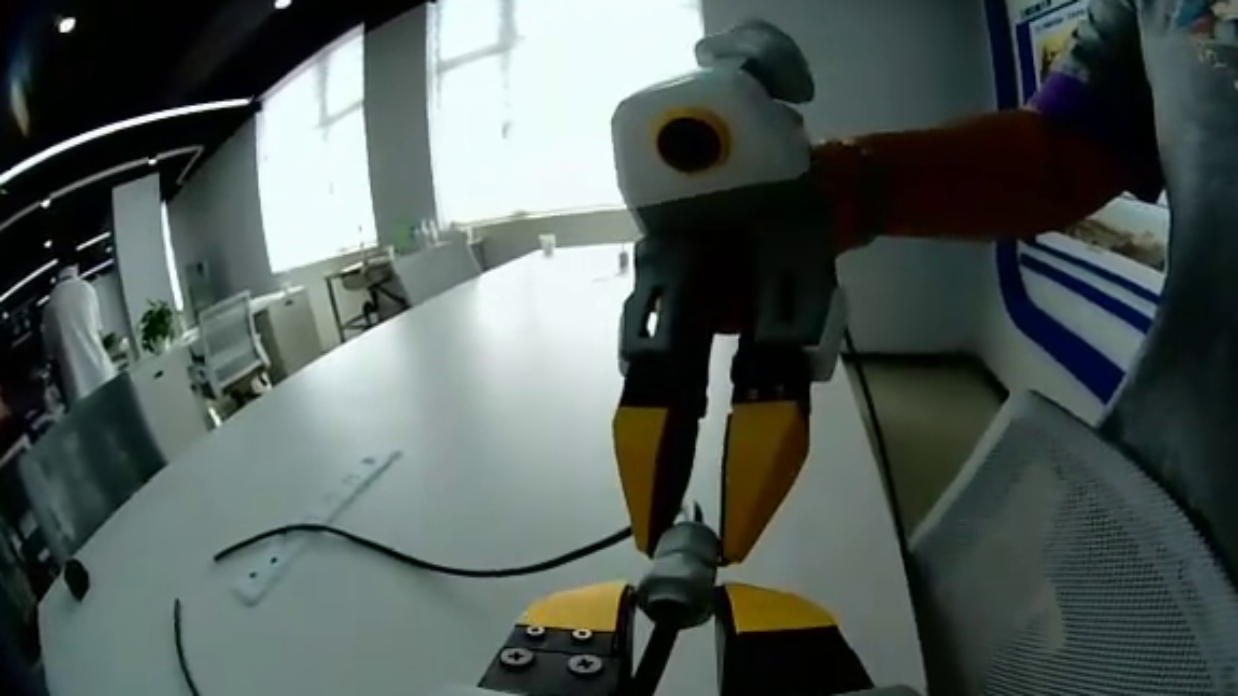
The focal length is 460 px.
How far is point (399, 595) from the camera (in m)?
0.31
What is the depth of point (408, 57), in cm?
229.7
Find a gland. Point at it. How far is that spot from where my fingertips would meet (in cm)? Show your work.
Where the fingertips would meet: pixel (686, 594), depth ≈ 11.6 cm
Gland: pixel (681, 574), depth ≈ 10.9 cm
Forward = object depth - fingertip depth = 10.9 - 11.6 = -0.7 cm
Right of the fingertips ≈ -0.2 cm
Down from the fingertips ≈ -0.9 cm
Total distance = sqrt(forward^2 + right^2 + down^2) = sqrt((-0.7)^2 + (-0.2)^2 + (-0.9)^2) = 1.2 cm
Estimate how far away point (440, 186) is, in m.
2.70
